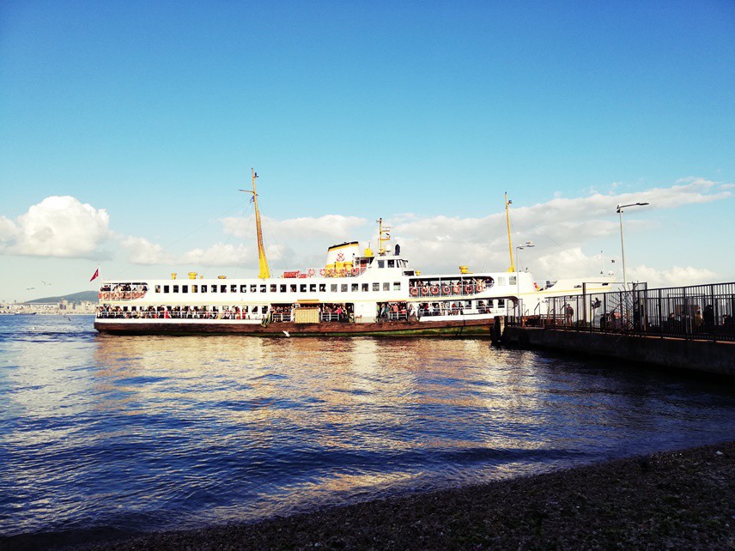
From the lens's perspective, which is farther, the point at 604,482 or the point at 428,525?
the point at 604,482

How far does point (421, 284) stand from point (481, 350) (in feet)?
54.5

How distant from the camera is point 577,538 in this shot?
5.54 metres

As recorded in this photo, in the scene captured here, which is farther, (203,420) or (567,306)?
(567,306)

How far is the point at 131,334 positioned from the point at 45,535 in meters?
53.0

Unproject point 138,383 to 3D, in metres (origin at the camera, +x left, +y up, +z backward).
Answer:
(10.59, -4.99, -21.47)

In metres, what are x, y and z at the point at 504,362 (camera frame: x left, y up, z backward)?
(-8.40, -5.34, -28.44)

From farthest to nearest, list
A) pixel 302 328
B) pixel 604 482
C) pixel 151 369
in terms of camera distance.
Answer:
pixel 302 328, pixel 151 369, pixel 604 482

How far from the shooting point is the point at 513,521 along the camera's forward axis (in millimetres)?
6039

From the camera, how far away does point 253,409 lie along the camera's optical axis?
1541cm

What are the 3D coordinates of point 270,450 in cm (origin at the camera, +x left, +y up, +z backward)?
(227, -406, -1078)

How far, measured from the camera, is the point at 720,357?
1895 cm

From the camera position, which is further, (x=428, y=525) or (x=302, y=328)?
(x=302, y=328)

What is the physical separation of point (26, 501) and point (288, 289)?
4601 centimetres

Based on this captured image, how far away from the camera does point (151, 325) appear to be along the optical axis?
2098 inches

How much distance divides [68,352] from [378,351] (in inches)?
1014

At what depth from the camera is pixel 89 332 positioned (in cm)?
7256

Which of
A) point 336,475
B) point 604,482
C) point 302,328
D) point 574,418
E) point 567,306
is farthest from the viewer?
point 302,328

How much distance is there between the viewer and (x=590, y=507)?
253 inches

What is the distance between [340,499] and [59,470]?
247 inches

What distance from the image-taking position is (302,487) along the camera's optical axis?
27.6 ft

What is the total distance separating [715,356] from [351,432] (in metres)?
16.4

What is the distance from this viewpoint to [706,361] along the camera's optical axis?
19.7 meters
